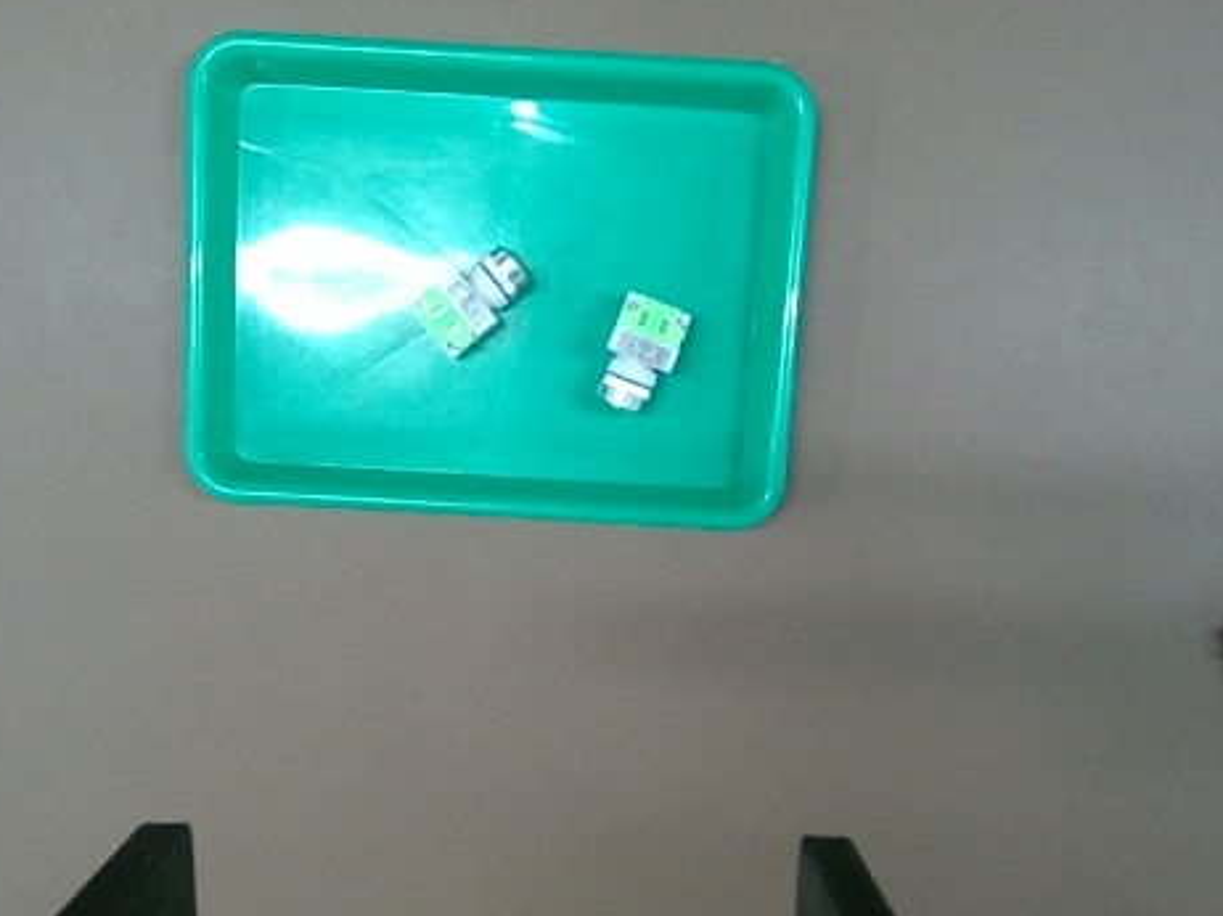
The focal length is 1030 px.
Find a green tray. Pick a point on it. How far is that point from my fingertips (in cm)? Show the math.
Where the fingertips would meet: pixel (497, 894), depth ≈ 16.4 cm
Green tray: pixel (356, 165), depth ≈ 57.4 cm
Forward = object depth - fingertip depth = 57.4 - 16.4 = 41.0 cm
Right of the fingertips ≈ -10.5 cm
Down from the fingertips ≈ -25.4 cm
Straight-line distance = sqrt(forward^2 + right^2 + down^2) = sqrt(41.0^2 + (-10.5)^2 + (-25.4)^2) = 49.4 cm
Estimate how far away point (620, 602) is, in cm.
61.2
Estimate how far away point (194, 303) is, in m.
0.564
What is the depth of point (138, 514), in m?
0.602
